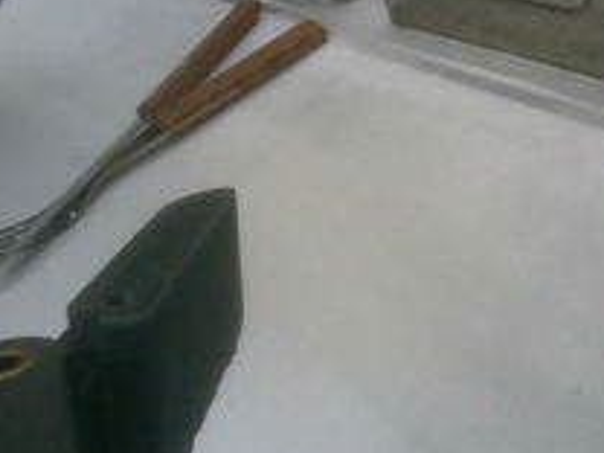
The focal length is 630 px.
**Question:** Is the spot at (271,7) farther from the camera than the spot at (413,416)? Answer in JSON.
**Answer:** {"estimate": true}

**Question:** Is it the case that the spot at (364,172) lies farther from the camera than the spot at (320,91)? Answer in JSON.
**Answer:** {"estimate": false}

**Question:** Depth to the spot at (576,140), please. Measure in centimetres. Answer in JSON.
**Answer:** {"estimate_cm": 22.8}

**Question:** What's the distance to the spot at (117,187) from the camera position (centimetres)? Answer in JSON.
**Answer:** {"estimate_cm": 30.5}

